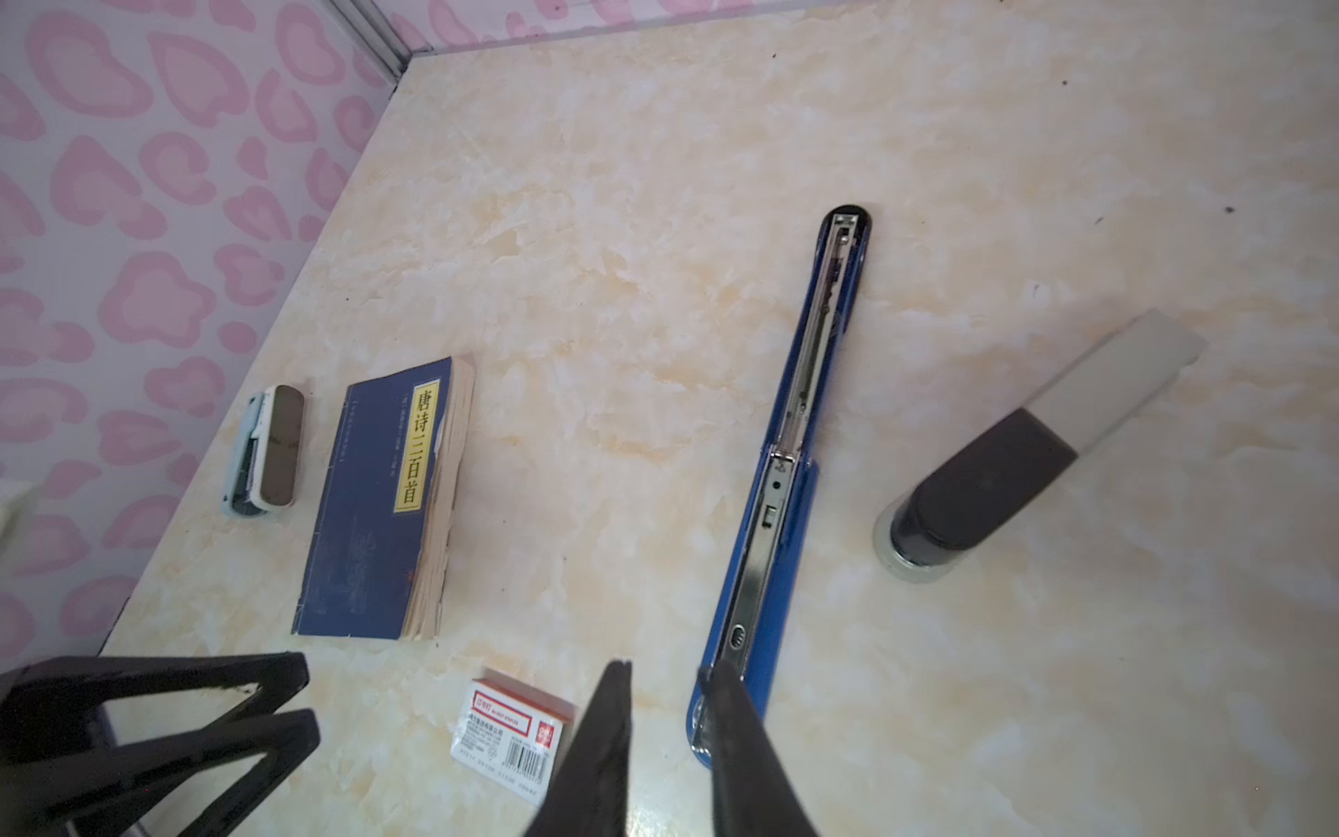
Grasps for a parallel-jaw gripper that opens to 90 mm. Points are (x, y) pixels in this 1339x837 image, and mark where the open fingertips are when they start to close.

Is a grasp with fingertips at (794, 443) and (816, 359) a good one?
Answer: No

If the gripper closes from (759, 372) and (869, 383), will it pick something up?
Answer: Yes

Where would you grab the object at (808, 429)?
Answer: [[754, 426], [839, 445]]

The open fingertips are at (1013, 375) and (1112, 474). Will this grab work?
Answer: Yes

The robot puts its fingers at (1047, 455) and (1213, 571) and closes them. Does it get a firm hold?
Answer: No

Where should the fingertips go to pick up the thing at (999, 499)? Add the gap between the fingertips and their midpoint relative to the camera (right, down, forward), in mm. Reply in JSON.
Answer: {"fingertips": [[989, 399], [1091, 487]], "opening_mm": 48, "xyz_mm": [160, 8, 201]}

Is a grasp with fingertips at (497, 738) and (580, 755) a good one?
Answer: No

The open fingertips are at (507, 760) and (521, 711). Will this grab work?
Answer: No

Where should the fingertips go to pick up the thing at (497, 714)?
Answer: [[497, 799], [529, 674]]

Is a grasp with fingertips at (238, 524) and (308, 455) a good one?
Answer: Yes

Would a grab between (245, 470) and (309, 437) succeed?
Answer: Yes

